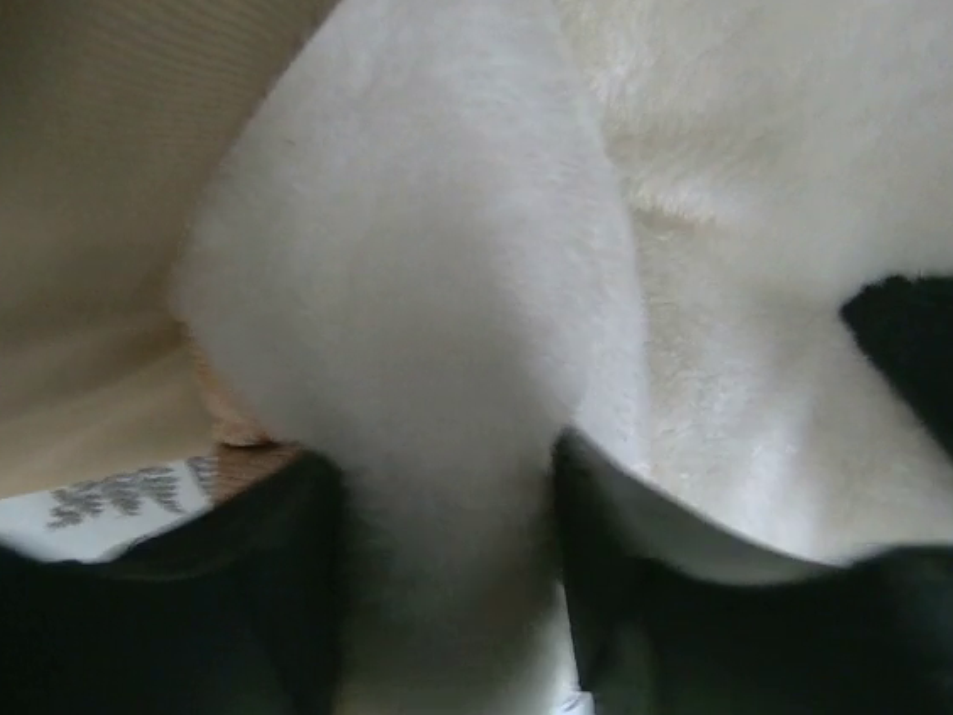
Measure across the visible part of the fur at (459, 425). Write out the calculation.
Actual size ≈ 13.7 cm
Edges: (323, 30), (552, 693)
Apparent size = √((552 − 323)² + (693 − 30)²) = 701 px
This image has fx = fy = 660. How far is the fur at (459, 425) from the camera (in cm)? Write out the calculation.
Distance = focal length × actual size / apparent size = 660 × 13.7 / 701 = 12.9 cm
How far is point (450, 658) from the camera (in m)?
0.127
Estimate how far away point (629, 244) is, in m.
0.154
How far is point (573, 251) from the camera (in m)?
0.141
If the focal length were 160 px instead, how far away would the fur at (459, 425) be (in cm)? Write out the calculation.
Distance = focal length × actual size / apparent size = 160 × 13.7 / 701 = 3.1 cm
